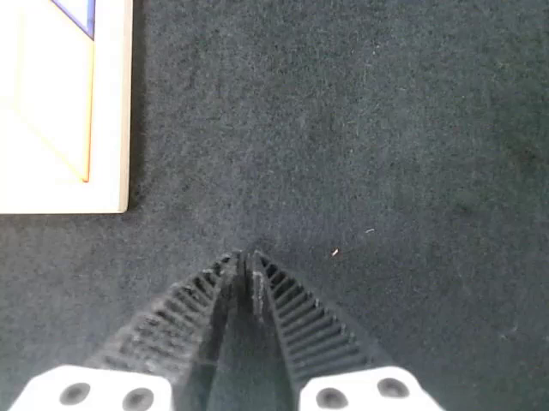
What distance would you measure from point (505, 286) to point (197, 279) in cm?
10.2

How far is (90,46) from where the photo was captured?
140 mm

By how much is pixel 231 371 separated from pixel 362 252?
0.060 metres

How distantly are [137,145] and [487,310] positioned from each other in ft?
0.440

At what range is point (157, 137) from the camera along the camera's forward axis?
0.142 m

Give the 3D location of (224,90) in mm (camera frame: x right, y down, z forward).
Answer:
(-17, -40, 142)

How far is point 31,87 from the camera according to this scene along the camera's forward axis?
0.139 m

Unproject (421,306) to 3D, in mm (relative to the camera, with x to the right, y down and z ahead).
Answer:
(51, 36, 132)

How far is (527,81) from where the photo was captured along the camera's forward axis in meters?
0.137

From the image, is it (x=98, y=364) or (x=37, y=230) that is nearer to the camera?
(x=98, y=364)

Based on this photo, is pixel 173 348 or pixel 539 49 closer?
pixel 173 348

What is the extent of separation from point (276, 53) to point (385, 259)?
0.274ft

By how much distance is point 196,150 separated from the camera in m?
0.141

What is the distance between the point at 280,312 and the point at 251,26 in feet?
0.341

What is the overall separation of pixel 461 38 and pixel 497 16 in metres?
0.016

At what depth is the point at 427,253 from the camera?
134mm

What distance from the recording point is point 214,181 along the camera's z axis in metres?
0.140

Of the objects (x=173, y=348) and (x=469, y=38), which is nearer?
(x=173, y=348)

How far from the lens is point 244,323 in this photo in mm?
131

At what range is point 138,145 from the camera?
142 millimetres

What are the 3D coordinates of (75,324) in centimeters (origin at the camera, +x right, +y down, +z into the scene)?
(-6.8, 4.4, 13.7)
